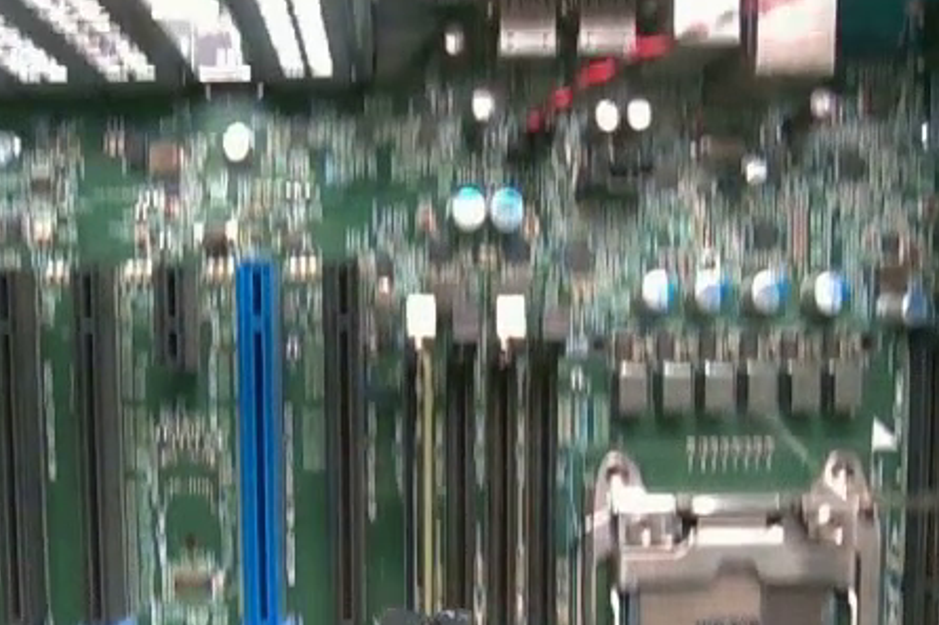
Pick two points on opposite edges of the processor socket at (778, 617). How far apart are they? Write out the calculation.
Physical size ≈ 6.9 cm
Opposite edges: (609, 617), (878, 617)
Apparent size = 878 - 609 = 269 px
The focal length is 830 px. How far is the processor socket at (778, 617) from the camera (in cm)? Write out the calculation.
Distance from the camera = focal length × physical size / apparent size = 830 × 6.9 / 269 = 21.3 cm
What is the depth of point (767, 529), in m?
0.203
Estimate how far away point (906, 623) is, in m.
0.207
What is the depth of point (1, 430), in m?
0.203
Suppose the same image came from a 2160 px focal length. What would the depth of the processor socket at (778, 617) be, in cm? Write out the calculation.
Distance from the camera = focal length × physical size / apparent size = 2160 × 6.9 / 269 = 55.4 cm
